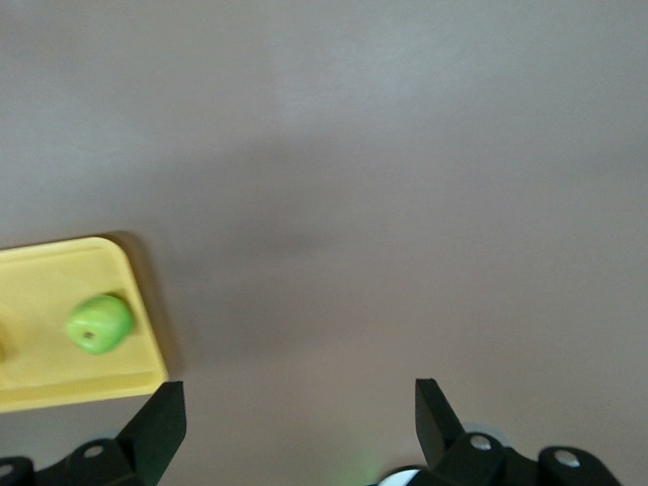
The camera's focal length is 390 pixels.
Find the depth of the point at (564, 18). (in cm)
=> Depth: 46.0cm.
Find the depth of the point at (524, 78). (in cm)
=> Depth: 48.3cm.
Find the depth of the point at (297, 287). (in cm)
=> Depth: 58.6cm.
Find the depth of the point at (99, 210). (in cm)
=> Depth: 55.1cm.
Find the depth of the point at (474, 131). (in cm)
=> Depth: 50.6cm.
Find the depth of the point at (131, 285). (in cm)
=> Depth: 55.3cm.
